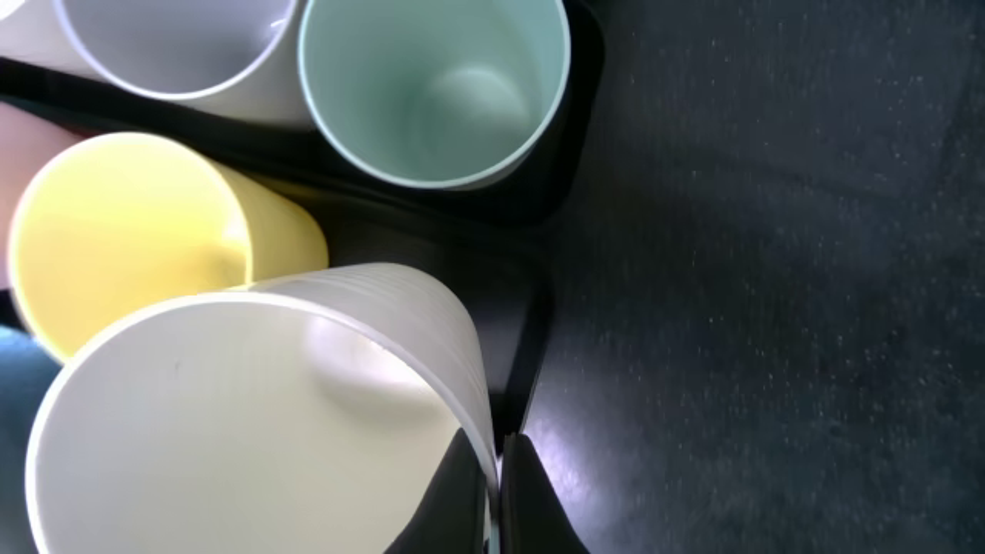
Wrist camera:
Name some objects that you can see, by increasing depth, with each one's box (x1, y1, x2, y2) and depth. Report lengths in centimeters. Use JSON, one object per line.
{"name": "yellow cup", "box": [9, 132, 328, 362], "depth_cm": 15.9}
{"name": "black plastic tray", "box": [0, 0, 605, 226], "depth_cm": 21.6}

